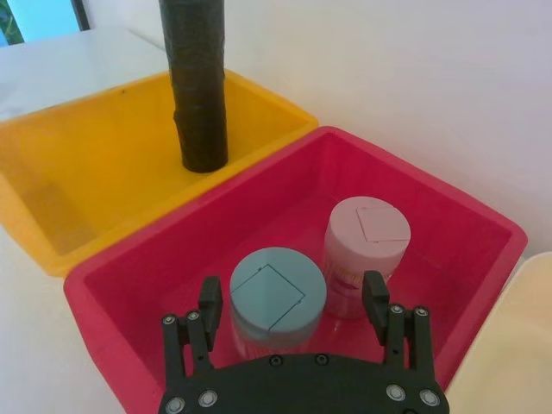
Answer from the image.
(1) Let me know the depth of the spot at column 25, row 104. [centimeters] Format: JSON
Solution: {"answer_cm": 43}
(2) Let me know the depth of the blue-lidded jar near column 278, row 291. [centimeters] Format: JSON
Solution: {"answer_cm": 17}
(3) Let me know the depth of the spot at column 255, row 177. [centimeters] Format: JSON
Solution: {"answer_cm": 26}
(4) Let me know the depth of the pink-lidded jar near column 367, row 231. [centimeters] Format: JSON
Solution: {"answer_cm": 20}
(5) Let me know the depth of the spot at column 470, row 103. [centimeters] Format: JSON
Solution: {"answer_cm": 27}
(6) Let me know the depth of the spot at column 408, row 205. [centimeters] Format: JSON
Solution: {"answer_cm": 28}
